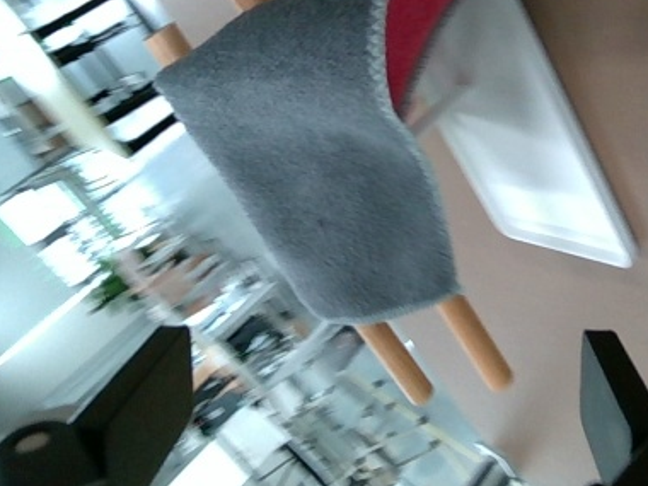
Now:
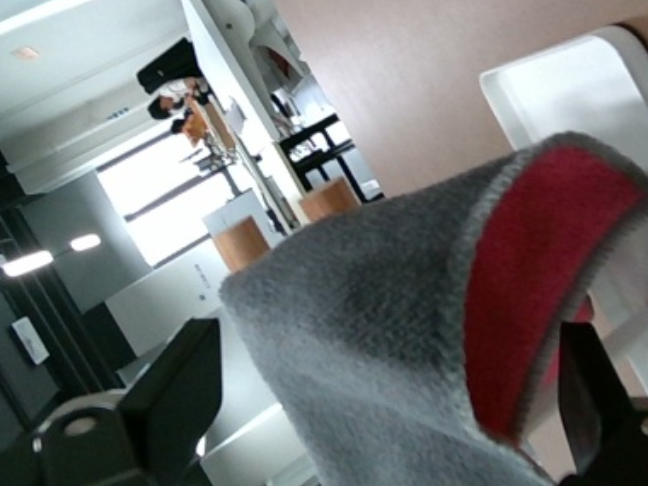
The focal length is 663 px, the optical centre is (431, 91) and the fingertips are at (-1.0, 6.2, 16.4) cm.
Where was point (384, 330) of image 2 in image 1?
[327, 60]
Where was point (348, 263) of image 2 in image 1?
[293, 23]
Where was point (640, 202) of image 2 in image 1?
out of view
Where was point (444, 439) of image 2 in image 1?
[351, 149]
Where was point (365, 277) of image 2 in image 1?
[309, 29]
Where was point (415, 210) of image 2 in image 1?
out of view
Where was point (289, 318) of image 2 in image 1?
[242, 74]
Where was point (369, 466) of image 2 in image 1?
[289, 189]
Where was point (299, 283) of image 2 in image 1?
[250, 47]
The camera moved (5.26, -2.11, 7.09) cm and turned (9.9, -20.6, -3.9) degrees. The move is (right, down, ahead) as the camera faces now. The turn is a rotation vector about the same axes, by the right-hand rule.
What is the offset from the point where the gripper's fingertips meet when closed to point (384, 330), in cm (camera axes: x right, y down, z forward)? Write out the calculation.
In image 1: (327, 60)
Lens distortion: small
With the camera's turn undone = (327, 60) rotated by (-9.9, 20.6, 3.9) degrees = (567, 178)
Parallax in x = 567 - 384 = 183 px
Pixels from centre = 567 - 431 = 136 px
Depth = (focal length * move right - pixels from centre * move ahead) / parallax = (663 * 5.26 - 136 * 7.09) / 183 = (3487.38 - 964.24) / 183 = 2523.14 / 183 = 13.8 cm
Right of the camera = (x - centre x) * depth / focal length = (384 - 431) * 13.8 / 663 = -1.0 cm
Down from the camera = (y - centre y) * depth / focal length = (330 - 91) * 13.8 / 663 = 5.0 cm
From the fingertips = (right, down, depth) - fingertips = (-1.0, 5.0, 13.8) - (-1.0, 6.2, 16.4) = (0.0, -1.2, -2.6) cm
Between the fingers? maybe
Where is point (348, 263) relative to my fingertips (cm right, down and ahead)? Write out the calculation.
In image 1: (293, 23)
Lens distortion: small
With the camera's turn undone = (293, 23) rotated by (-9.9, 20.6, 3.9) degrees = (536, 138)
Parallax in x = 536 - 348 = 188 px
Pixels from centre = 536 - 431 = 105 px
Depth = (focal length * move right - pixels from centre * move ahead) / parallax = (663 * 5.26 - 105 * 7.09) / 188 = (3487.38 - 744.45) / 188 = 2742.93 / 188 = 14.6 cm
Right of the camera = (x - centre x) * depth / focal length = (348 - 431) * 14.6 / 663 = -1.8 cm
Down from the camera = (y - centre y) * depth / focal length = (263 - 91) * 14.6 / 663 = 3.8 cm
From the fingertips = (right, down, depth) - fingertips = (-1.8, 3.8, 14.6) - (-1.0, 6.2, 16.4) = (-0.8, -2.4, -1.8) cm
Between the fingers? no
